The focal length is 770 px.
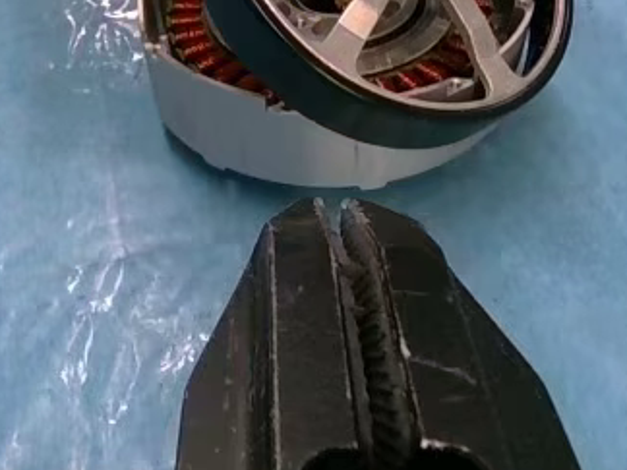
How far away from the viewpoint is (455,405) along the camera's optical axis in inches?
2.61

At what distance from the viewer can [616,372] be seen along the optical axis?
15.3cm

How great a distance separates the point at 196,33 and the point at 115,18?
6.4cm

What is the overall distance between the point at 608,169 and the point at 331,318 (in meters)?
0.131

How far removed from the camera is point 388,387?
6.9 cm

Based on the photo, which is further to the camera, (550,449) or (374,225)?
(374,225)

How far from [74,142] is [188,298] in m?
0.056

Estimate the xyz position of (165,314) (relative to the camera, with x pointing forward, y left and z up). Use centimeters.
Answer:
(15.9, 3.1, -1.6)

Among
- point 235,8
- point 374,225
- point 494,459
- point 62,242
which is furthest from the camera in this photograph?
point 62,242

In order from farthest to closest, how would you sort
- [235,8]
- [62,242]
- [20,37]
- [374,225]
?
[20,37] → [62,242] → [235,8] → [374,225]

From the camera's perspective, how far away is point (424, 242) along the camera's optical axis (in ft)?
0.278

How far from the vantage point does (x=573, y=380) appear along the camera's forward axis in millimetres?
152

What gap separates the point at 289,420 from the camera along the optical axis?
2.48 inches

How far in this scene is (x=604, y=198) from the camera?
17.8cm

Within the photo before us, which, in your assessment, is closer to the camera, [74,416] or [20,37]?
[74,416]

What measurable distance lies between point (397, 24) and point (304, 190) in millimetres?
43

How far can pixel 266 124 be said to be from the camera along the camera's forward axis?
0.154 meters

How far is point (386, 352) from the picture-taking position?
0.234ft

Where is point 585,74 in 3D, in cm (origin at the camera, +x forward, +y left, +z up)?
(20.4, -7.1, 4.3)

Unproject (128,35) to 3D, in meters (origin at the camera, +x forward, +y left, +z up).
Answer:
(0.211, 0.053, 0.057)

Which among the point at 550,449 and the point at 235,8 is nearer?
the point at 550,449

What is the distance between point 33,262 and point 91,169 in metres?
0.028

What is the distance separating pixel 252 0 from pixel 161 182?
0.058 meters
